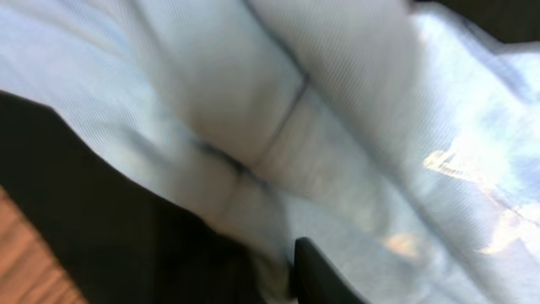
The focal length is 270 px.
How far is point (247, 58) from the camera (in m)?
0.090
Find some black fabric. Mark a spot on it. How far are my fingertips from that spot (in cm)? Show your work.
Where the fingertips would meet: at (267, 251), depth ~ 9.5 cm
Black fabric: at (141, 254), depth ~ 10.8 cm
Ahead = object depth - fingertip depth = 10.8 - 9.5 = 1.3 cm
Right of the fingertips ~ -5.0 cm
Down from the fingertips ~ 0.6 cm
Straight-line distance = sqrt(ahead**2 + right**2 + down**2) = sqrt(1.3**2 + (-5.0)**2 + 0.6**2) = 5.2 cm
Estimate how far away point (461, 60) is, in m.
0.091
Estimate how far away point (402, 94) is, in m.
0.085
